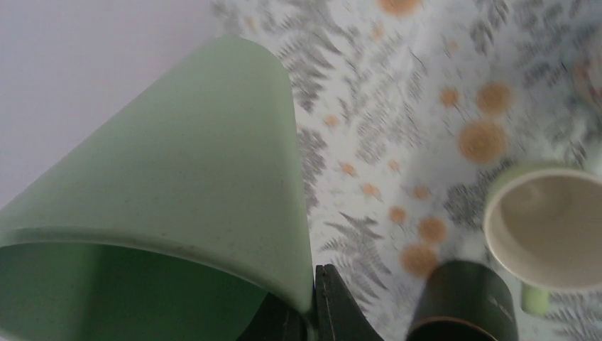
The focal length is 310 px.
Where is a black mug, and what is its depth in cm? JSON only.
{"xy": [465, 310], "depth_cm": 23.8}
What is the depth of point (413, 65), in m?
0.317
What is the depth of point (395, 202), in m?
0.350
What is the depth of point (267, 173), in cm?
7.9
